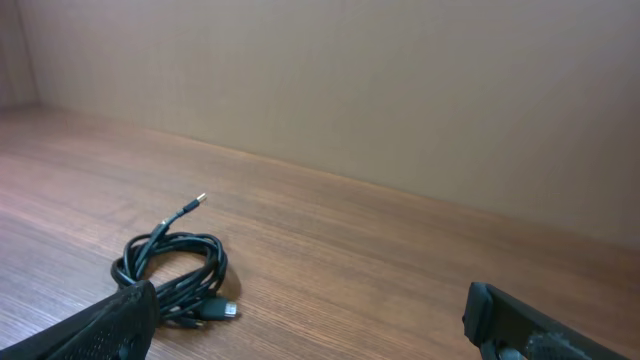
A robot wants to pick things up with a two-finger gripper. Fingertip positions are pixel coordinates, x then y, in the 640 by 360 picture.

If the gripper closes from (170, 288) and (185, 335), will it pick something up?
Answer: Yes

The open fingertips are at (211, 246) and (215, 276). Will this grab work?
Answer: No

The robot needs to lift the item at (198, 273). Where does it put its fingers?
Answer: [[188, 267], [235, 254]]

